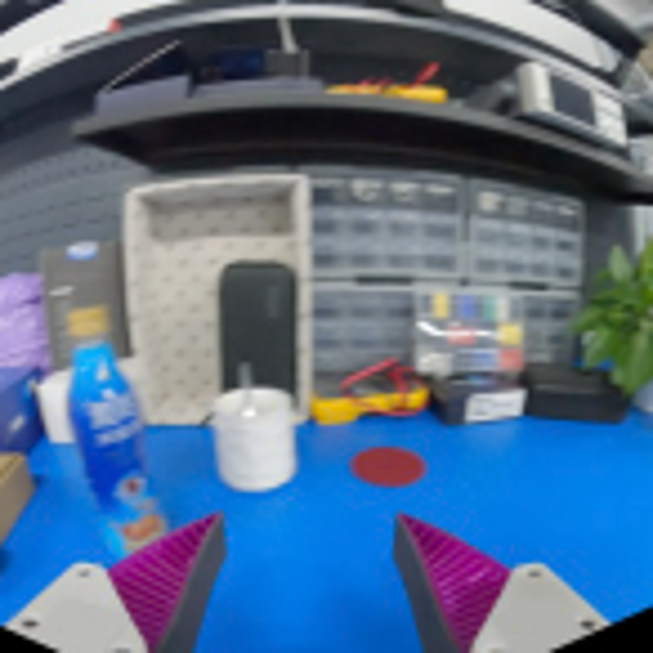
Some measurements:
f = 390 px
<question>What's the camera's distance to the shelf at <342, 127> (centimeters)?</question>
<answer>55.3 centimeters.</answer>
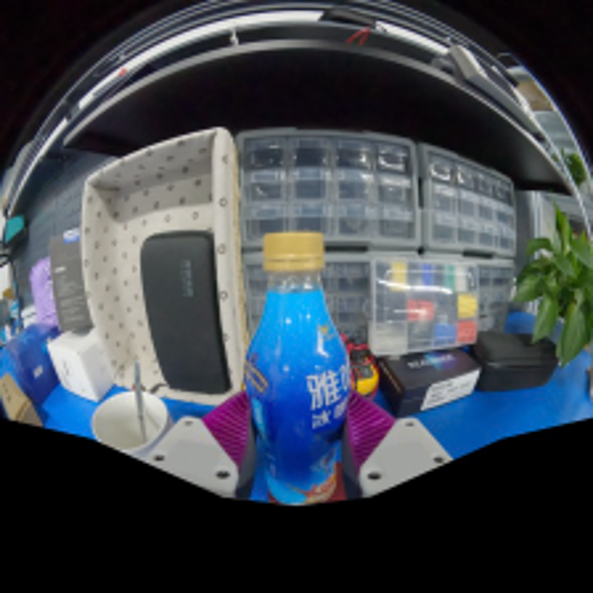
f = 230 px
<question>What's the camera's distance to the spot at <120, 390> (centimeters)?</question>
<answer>27.6 centimeters.</answer>
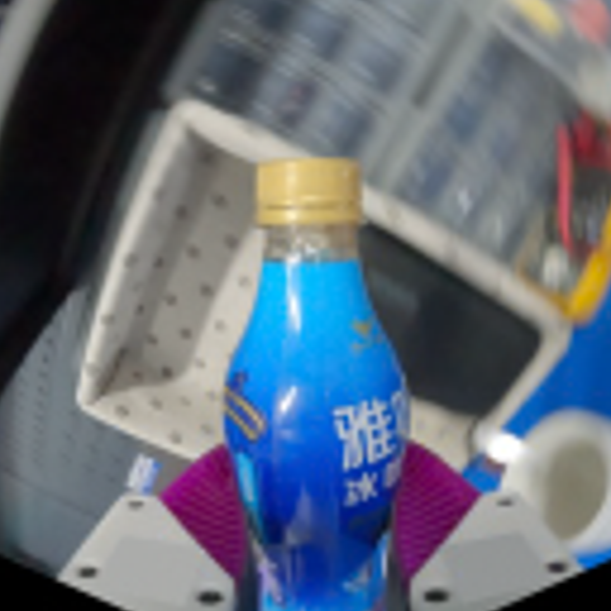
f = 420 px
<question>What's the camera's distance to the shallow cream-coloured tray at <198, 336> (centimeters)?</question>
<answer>36.3 centimeters.</answer>
